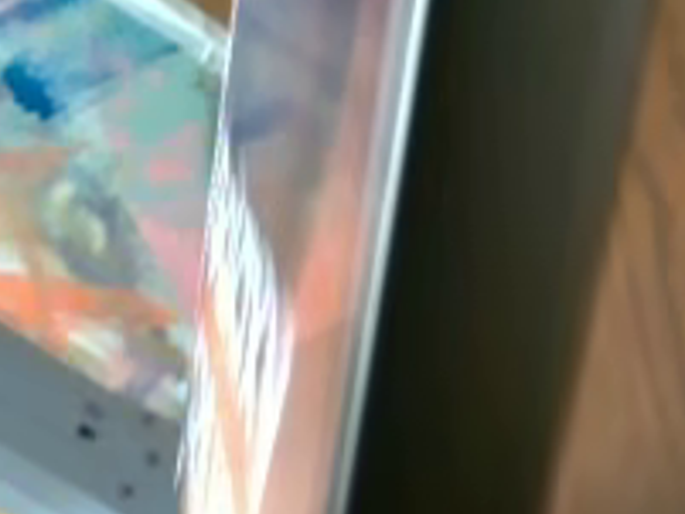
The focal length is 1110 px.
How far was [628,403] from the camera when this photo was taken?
0.55 meters

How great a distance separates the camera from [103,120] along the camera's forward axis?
997 millimetres

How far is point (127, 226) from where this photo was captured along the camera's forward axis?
3.499 ft

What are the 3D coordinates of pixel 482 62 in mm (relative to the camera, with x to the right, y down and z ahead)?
(6, -9, 51)

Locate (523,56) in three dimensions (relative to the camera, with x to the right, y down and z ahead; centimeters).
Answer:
(0.8, -0.9, 5.1)

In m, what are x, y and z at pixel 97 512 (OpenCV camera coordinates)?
(-0.095, 0.098, 0.418)

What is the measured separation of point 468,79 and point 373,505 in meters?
0.02

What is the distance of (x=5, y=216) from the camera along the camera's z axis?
1061mm

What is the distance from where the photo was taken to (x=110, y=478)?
42.0 cm

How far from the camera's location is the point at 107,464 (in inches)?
16.56

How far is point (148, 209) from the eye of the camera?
3.462ft

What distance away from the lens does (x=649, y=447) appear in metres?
0.52

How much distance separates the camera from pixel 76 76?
96.8 centimetres
